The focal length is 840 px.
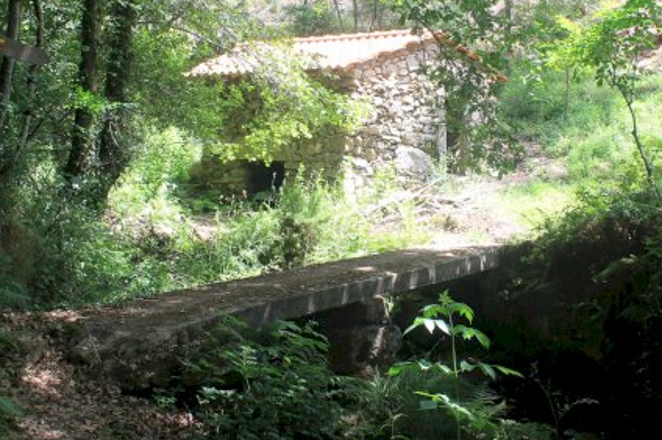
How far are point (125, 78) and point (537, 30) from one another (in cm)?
515

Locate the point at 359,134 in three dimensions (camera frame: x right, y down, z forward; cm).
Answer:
(50, -147, 1442)

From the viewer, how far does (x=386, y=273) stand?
27.6 feet

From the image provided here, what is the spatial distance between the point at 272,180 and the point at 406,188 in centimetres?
245

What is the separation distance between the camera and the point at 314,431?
5283 mm

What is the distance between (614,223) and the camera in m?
8.46

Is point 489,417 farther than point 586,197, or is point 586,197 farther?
point 586,197

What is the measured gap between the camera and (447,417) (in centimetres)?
612

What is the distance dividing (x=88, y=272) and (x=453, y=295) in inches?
172

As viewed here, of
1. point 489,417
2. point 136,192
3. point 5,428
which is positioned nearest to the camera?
point 5,428

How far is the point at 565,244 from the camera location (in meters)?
8.88

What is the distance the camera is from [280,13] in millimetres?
32930

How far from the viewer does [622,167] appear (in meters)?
12.9

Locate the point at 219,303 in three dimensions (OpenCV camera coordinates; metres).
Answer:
(-0.87, 0.65, 6.66)

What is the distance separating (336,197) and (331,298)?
5.77m

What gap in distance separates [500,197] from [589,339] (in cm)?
653

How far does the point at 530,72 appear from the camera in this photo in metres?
9.52

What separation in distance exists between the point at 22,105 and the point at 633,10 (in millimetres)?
5899

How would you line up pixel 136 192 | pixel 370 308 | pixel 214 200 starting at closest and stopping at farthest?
pixel 370 308
pixel 136 192
pixel 214 200

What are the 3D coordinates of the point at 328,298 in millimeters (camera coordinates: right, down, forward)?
(-18, 690, 7480)

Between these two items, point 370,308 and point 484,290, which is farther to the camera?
point 484,290

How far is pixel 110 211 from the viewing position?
10.4m

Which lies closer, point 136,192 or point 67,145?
point 67,145
